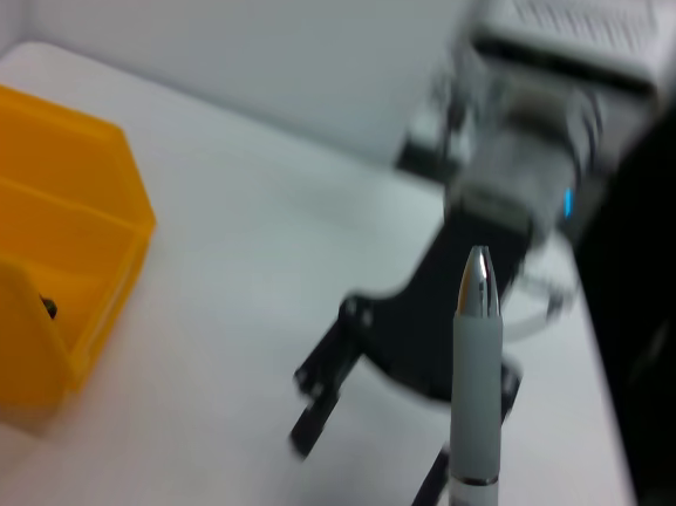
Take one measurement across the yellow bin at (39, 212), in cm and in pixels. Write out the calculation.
Real span ≈ 17.6 cm
Edge pixels: (40, 100), (40, 404)
Apparent span = 404 - 100 = 304 px
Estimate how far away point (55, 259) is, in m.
0.478
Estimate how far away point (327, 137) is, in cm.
75.7
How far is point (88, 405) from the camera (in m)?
0.420
